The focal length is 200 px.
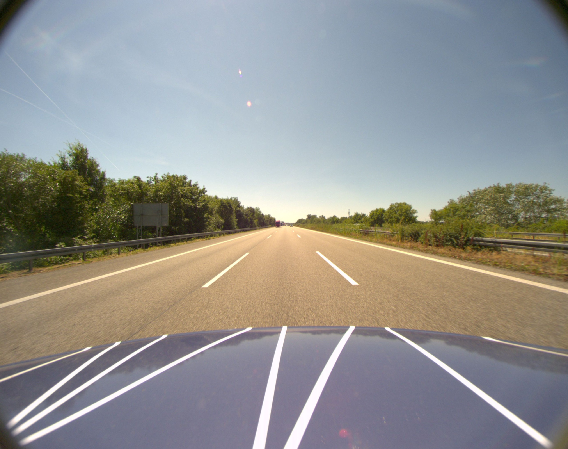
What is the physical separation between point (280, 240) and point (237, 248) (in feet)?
20.5

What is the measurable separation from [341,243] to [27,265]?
671 inches

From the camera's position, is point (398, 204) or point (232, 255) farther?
point (398, 204)

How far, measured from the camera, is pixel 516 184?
3504cm

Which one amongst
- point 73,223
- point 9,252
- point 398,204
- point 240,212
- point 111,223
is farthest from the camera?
point 398,204

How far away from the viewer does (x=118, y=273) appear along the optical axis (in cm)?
749

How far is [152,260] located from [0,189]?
7.54 meters

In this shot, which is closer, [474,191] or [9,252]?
[9,252]

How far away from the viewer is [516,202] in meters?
34.3

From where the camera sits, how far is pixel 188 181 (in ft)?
109

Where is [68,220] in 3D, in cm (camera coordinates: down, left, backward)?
(-41, 1345, -1237)

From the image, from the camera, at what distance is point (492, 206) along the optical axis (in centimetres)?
3315

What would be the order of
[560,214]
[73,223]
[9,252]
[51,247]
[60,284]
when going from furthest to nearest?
[560,214] > [73,223] > [51,247] > [9,252] > [60,284]

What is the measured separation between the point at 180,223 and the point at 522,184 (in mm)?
54981

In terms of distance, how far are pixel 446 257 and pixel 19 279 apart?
52.6ft

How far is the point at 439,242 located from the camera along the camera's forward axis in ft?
34.1

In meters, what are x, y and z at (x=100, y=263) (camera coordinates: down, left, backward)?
(1.75, 8.80, -9.49)

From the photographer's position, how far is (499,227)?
28.3 feet

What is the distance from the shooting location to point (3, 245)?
31.3 ft

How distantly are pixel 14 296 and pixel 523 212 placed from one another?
190ft

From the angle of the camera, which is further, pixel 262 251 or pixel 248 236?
pixel 248 236

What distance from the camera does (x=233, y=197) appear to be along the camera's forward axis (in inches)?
2333

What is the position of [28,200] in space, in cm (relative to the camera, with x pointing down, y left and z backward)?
(-131, 1276, -990)
